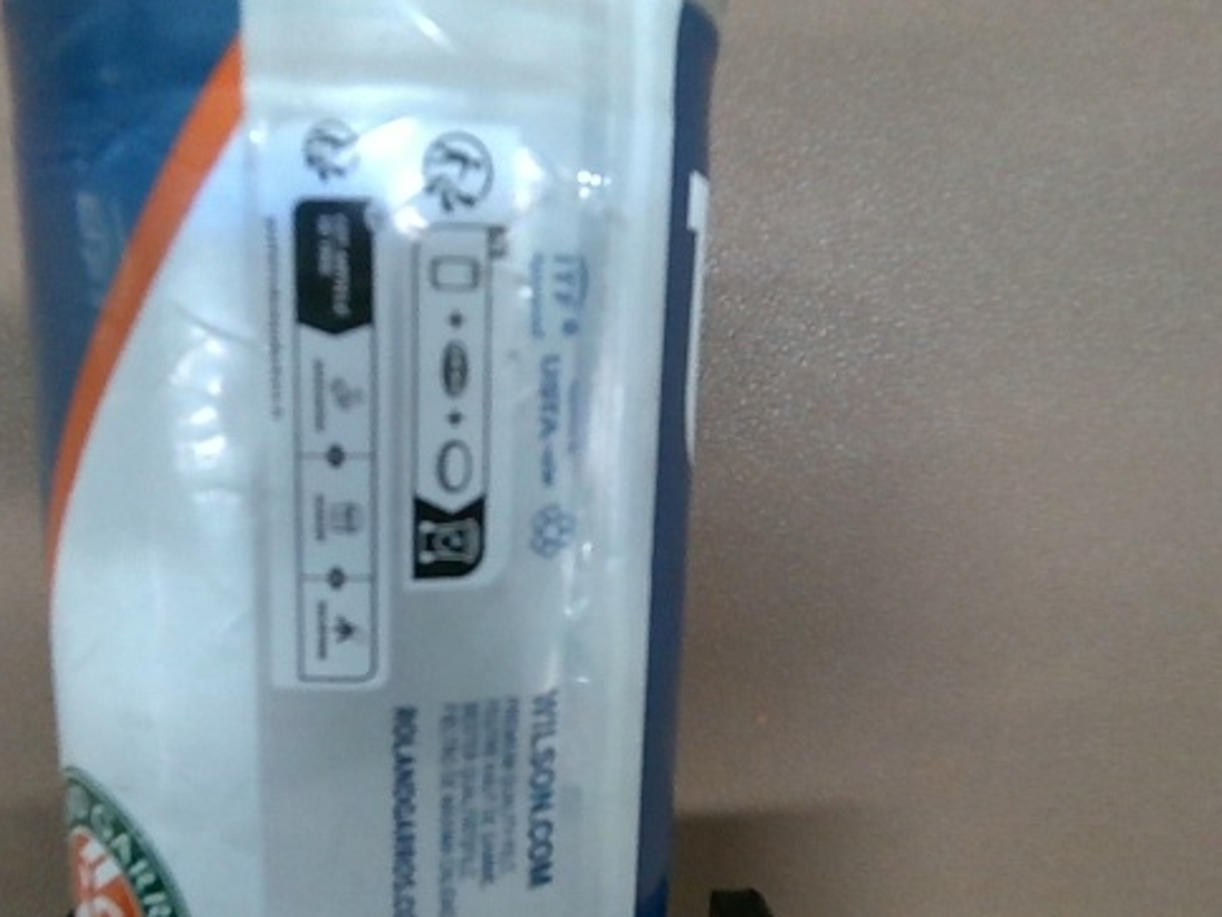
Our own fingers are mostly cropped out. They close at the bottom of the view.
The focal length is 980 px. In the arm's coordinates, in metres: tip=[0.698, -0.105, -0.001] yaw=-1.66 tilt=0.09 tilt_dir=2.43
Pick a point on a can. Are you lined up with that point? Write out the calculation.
Can: at (367, 198)
Where the gripper would land: (425, 902)
Error right in the picture: about 0.005 m (as if seen from straight overhead; perspective puts the point's pixel left of the landing spot)
Error up in the picture: about 0.103 m
Picture right, in the arm's axes = (cos(yaw), sin(yaw)) = (cos(-1.66), sin(-1.66)) = (-0.089, -0.996)
Picture up, in the arm's axes = (-sin(yaw), cos(yaw)) = (0.996, -0.089)
Move = error right * picture right + error up * picture up = 0.005 * (-0.089, -0.996) + 0.103 * (0.996, -0.089) = (0.102, -0.014) m
Target = tip + move = (0.698, -0.105) + (0.102, -0.014) = (0.800, -0.119) m
Distance to move = sqrt(0.102^2 + (-0.014)^2) = 0.103 m
Lined up (within 0.02 m)? 0.103 >= 0.02, so no
